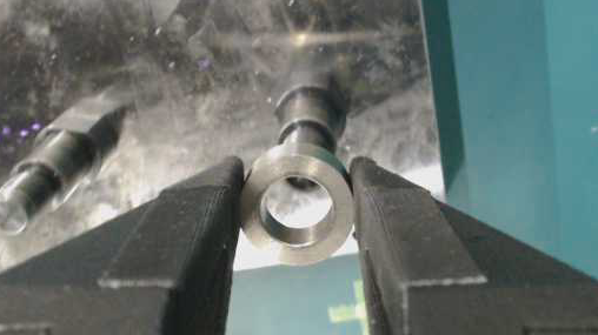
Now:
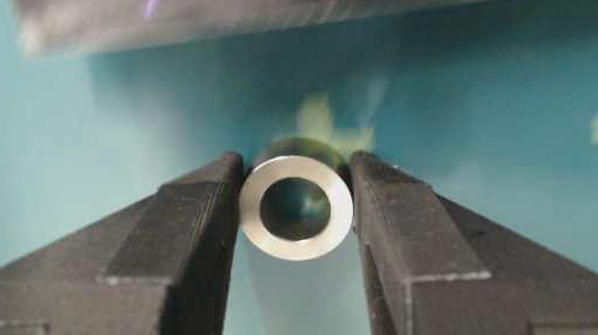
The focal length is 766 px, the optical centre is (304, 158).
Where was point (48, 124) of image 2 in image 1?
hidden
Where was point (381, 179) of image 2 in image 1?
on the gripper
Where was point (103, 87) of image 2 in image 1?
hidden
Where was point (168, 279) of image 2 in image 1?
on the gripper
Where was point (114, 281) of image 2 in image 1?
on the gripper
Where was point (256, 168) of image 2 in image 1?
moved
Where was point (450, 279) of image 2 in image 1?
on the gripper
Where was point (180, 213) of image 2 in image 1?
on the gripper
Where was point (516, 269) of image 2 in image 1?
on the gripper
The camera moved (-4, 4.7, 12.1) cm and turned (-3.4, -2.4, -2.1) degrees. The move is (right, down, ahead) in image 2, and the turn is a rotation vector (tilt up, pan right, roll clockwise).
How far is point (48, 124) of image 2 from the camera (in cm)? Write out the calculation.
Same point in image 1: hidden, so can't triangulate
Estimated depth ≈ 16.7 cm
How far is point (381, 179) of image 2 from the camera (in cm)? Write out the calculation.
Same point in image 1: it moves with the camera, so can't triangulate
Estimated depth ≈ 13.3 cm
